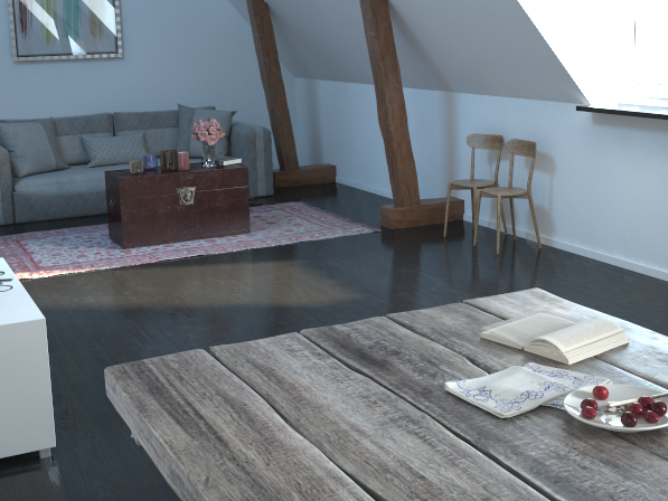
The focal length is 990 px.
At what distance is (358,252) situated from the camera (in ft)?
21.3

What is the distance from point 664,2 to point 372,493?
19.1m

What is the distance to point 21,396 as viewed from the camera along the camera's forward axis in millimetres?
3498

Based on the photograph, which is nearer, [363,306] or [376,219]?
[363,306]

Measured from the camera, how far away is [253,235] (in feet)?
23.4

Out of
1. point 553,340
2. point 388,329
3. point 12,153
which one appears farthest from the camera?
point 12,153

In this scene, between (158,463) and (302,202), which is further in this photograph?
(302,202)

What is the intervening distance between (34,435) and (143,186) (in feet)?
11.3

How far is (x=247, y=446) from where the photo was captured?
1.70 m

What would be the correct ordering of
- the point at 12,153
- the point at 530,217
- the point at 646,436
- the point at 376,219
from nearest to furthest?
the point at 646,436
the point at 530,217
the point at 376,219
the point at 12,153

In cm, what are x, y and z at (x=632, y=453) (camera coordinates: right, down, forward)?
(48, 33, 161)

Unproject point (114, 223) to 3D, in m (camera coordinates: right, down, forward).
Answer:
(-1.53, -0.19, 6.98)

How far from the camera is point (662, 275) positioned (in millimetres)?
5567

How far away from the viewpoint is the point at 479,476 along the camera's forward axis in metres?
1.55

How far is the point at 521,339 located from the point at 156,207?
501 cm

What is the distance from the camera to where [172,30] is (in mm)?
9345

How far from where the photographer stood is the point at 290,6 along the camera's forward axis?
27.5ft

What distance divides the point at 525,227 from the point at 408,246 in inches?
32.3

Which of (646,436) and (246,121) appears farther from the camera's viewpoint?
(246,121)

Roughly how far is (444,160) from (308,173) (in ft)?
6.56

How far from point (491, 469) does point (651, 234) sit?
4.35 m

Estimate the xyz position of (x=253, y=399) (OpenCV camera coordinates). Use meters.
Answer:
(-0.15, 0.28, 1.91)

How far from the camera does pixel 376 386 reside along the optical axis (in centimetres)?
195
